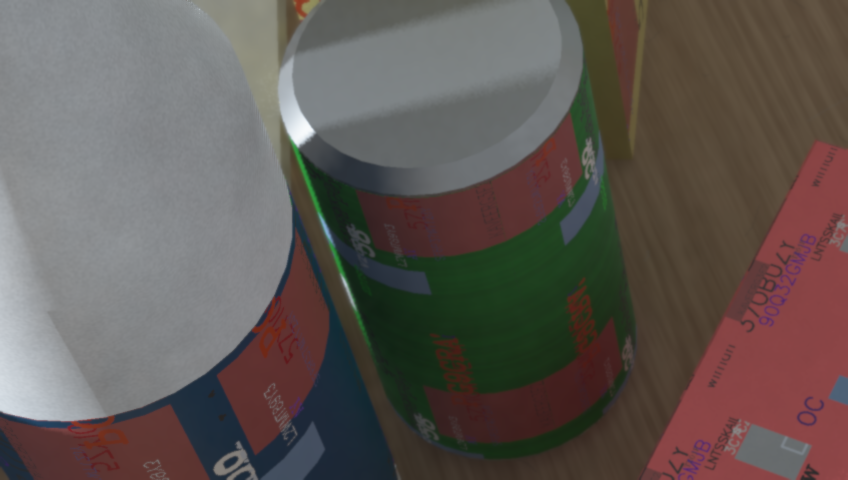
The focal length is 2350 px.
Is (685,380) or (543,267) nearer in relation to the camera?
(543,267)

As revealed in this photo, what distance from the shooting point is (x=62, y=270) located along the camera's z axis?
393 mm

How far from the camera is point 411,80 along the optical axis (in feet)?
1.620

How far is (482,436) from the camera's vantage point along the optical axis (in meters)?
0.565

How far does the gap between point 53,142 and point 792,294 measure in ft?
0.605

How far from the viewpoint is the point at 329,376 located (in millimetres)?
470

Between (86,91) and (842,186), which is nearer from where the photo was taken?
(86,91)

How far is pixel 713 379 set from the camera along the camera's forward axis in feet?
1.615

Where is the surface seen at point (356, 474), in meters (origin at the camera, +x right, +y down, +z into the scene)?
(-0.014, 0.049, 0.495)

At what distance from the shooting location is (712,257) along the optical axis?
1.973 feet

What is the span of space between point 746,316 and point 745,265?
100 mm

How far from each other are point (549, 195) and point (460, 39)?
0.038m

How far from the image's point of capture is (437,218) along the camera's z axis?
488 mm

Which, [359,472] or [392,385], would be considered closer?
[359,472]

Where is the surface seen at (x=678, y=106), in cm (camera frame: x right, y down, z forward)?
(6.8, -3.6, 63.0)

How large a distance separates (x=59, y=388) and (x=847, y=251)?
0.180 meters

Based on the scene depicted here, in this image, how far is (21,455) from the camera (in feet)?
1.465

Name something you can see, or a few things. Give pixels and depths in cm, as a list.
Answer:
- can (467, 213): 48.8 cm
